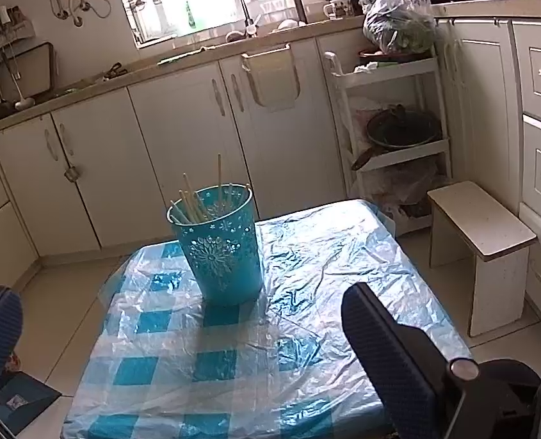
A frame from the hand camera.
How far into the scene is the spot at pixel [174, 52], counting from the camera, in m? Answer in JSON.
=> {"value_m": 1.856}
Distance from the table at pixel [232, 386] to the spot at pixel [492, 196], in m? Answer in JSON.
=> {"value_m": 0.974}
I'd like the distance from the camera to the holder at pixel [217, 244]. (Unit: m) Answer in JSON.
=> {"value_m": 0.563}
how far away is the spot at pixel [134, 109] from the camera in this shot
(Unit: m) Answer in JSON.
=> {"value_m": 1.440}
how far the spot at pixel [396, 40] from the holder at pixel [217, 244]
(Unit: m) Answer in JSON.
=> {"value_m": 0.922}
From where this photo was taken, how far away is the table at pixel [232, 386], in m? Answer in JSON.
=> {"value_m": 0.463}
From this vantage point, how far off is the spot at pixel [138, 266], in m? Answer in JSON.
=> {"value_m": 0.769}
